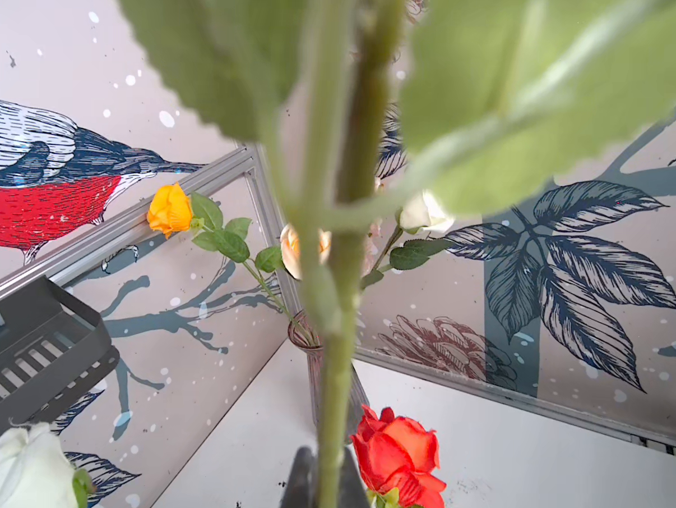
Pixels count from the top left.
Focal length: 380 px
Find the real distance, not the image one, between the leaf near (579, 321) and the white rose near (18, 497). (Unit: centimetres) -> They're about 65.6 centimetres apart.
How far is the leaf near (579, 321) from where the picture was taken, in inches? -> That's 22.3 inches.
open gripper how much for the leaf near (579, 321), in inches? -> 3.2 inches
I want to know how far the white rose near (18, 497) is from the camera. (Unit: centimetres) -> That's 18.2 centimetres.
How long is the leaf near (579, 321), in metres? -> 0.219 metres.
